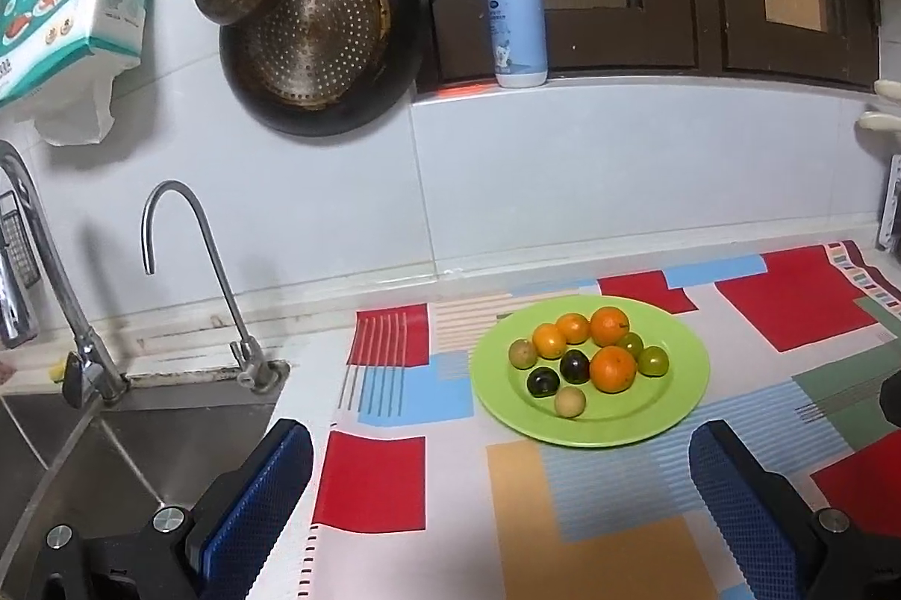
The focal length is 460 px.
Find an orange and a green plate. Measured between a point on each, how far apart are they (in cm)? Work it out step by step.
Orange: at (611, 371), depth: about 37.2 cm
Green plate: at (653, 404), depth: about 35.8 cm
Offset across the image: about 4.4 cm
Depth offset = 37.2 - 35.8 = 1.4 cm
Total distance = sqrt(offset across the image^2 + depth offset^2) = sqrt(4.4^2 + 1.4^2) = 4.6 cm
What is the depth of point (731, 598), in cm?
20.7
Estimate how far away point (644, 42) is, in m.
0.492
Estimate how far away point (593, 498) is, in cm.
29.7
